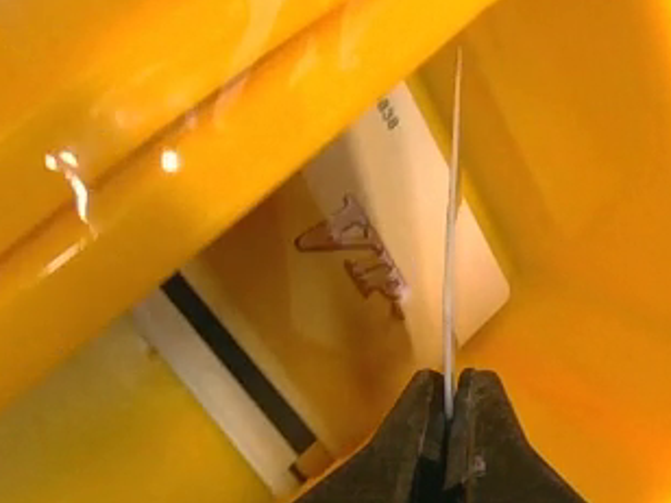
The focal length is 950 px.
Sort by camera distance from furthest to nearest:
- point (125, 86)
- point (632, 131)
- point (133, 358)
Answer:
point (133, 358), point (632, 131), point (125, 86)

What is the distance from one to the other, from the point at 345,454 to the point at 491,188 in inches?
2.61

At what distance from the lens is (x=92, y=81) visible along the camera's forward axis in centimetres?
8.8

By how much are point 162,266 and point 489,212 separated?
126mm

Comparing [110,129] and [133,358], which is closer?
[110,129]

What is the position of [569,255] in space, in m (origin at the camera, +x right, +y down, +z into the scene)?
(0.051, 0.001, 0.200)

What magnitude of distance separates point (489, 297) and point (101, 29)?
0.14m

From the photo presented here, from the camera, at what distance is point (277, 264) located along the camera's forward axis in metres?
0.19

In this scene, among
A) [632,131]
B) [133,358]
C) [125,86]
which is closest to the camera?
[125,86]

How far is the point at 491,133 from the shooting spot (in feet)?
0.61

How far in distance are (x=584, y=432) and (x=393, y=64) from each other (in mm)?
107

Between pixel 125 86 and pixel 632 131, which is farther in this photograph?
pixel 632 131

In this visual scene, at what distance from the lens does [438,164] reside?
199 mm

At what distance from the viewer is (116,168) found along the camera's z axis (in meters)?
0.09

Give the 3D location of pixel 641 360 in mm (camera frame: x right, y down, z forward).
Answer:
(63, 22, 187)

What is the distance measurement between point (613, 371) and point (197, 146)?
12.4 centimetres

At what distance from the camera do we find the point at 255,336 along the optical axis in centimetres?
19.1

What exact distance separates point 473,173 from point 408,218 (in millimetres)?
18

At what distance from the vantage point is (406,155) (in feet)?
0.64

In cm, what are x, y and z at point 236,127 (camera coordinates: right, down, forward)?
(-0.9, -1.2, 9.4)

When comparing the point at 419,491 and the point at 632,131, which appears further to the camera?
the point at 632,131

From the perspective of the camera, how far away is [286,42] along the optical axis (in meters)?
0.10

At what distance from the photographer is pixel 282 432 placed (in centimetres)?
20.1
